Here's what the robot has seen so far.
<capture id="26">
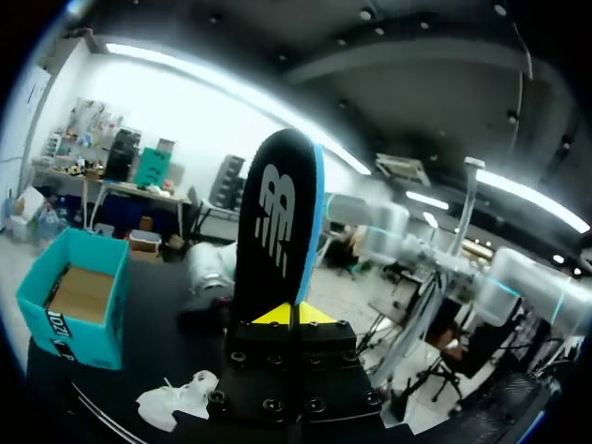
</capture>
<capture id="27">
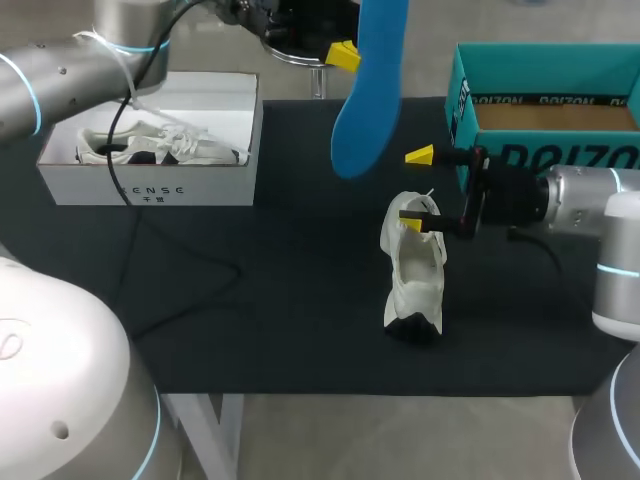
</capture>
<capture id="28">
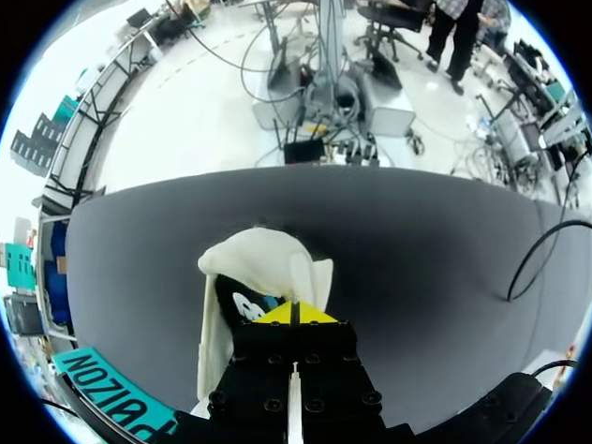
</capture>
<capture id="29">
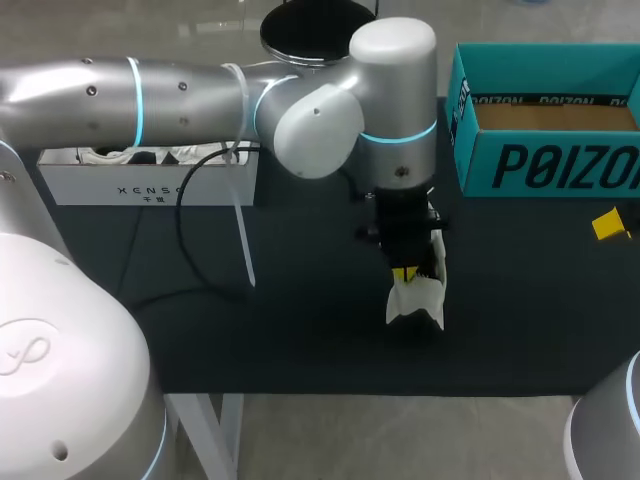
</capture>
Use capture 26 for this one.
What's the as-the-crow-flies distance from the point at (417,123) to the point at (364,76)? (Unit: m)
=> Approx. 1.31 m.
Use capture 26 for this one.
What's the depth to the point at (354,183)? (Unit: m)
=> Approx. 5.00 m.
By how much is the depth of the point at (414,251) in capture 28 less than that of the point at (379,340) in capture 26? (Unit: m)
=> 1.78 m.
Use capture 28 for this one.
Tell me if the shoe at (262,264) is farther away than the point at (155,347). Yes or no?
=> No.
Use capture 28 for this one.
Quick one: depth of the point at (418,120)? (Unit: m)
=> Approx. 1.03 m.
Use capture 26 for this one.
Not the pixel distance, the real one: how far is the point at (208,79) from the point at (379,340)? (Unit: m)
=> Approx. 4.22 m.
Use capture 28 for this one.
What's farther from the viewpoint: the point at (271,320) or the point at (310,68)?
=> The point at (310,68).
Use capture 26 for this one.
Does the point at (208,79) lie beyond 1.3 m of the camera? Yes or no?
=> Yes.
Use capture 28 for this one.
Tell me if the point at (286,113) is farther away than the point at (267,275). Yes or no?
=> Yes.
